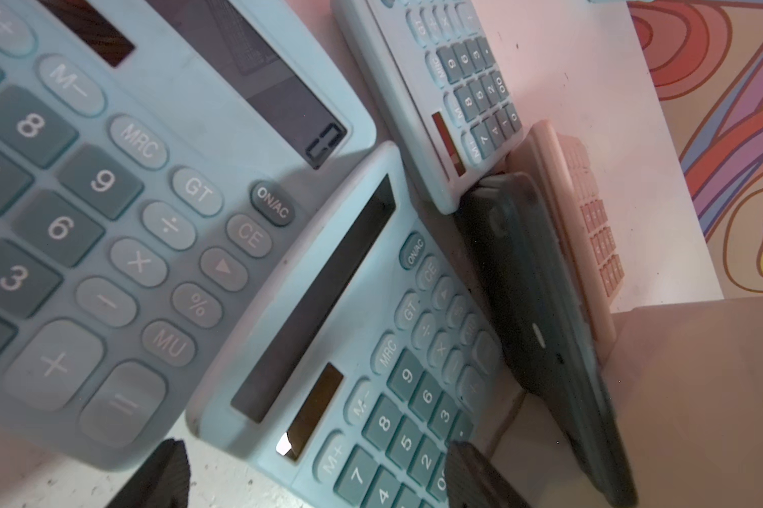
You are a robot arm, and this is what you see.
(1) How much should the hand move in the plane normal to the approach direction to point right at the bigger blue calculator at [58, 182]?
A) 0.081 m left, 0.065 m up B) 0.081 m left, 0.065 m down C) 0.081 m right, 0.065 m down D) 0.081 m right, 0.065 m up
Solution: A)
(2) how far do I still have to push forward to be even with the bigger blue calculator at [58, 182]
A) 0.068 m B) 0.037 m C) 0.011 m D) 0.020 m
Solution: B)
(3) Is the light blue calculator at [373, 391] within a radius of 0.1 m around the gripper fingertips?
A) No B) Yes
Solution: B)
